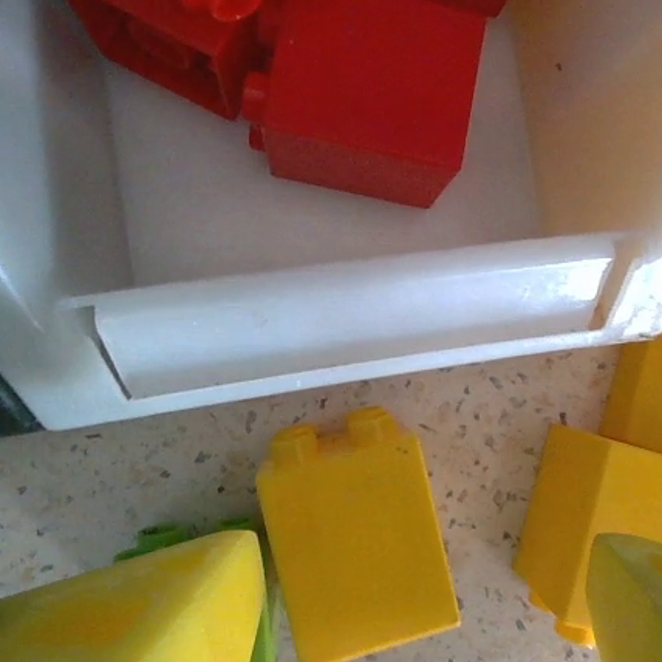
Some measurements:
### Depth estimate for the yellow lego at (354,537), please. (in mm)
Approximately 113mm.

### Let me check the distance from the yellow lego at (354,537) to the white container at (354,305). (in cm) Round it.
Estimated: 4cm.

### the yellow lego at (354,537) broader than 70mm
No

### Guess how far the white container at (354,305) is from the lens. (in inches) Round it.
The depth is 4in.

